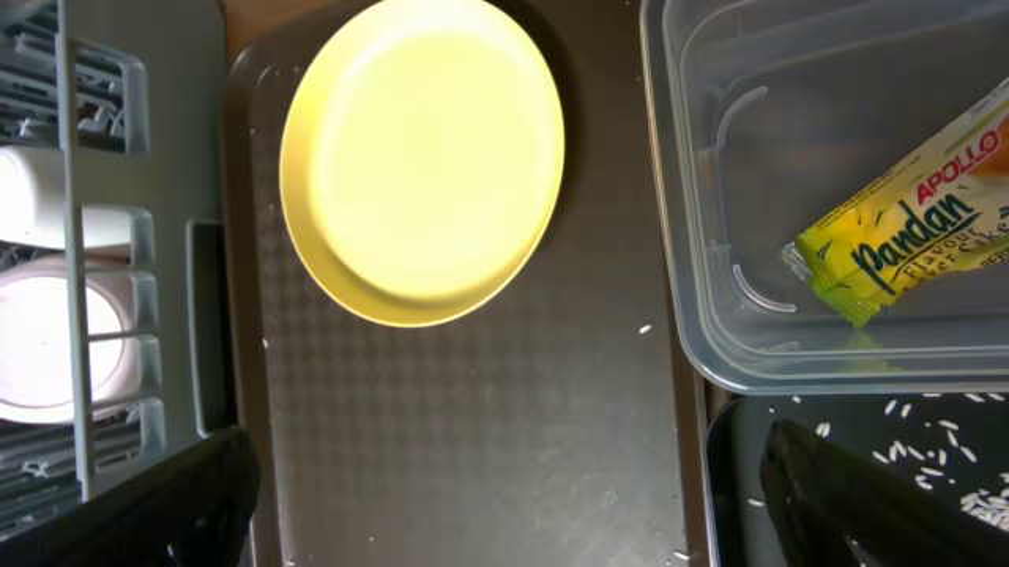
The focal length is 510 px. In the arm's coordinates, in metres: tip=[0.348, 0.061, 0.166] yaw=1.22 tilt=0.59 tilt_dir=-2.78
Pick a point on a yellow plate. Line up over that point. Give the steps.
Yellow plate: at (421, 158)
Going straight down, the gripper lands at: (642, 355)
Offset right in the image ≈ -0.125 m
Offset up in the image ≈ 0.108 m
Image right, in the arm's axes = (cos(yaw), sin(yaw)) = (cos(1.22), sin(1.22)) = (0.344, 0.939)
Image up, in the arm's axes = (-sin(yaw), cos(yaw)) = (-0.939, 0.344)
Move = offset right × image right + offset up × image up = -0.125 × (0.344, 0.939) + 0.108 × (-0.939, 0.344) = (-0.144, -0.080) m
Goal = tip + move = (0.348, 0.061) + (-0.144, -0.080) = (0.204, -0.019) m
Distance to move = √((-0.144)² + (-0.080)²) = 0.165 m
Lined up already (within 0.02 m)? 0.165 ≥ 0.02, so no
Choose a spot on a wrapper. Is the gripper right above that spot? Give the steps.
Wrapper: at (907, 213)
Going straight down, the gripper lands at: (642, 355)
Offset right in the image ≈ 0.103 m
Offset up in the image ≈ 0.062 m
Image right, in the arm's axes = (cos(yaw), sin(yaw)) = (cos(1.22), sin(1.22)) = (0.344, 0.939)
Image up, in the arm's axes = (-sin(yaw), cos(yaw)) = (-0.939, 0.344)
Move = offset right × image right + offset up × image up = 0.103 × (0.344, 0.939) + 0.062 × (-0.939, 0.344) = (-0.023, 0.118) m
Goal = tip + move = (0.348, 0.061) + (-0.023, 0.118) = (0.325, 0.179) m
Distance to move = √((-0.023)² + 0.118²) = 0.120 m
Lined up (within 0.02 m)? 0.120 ≥ 0.02, so no
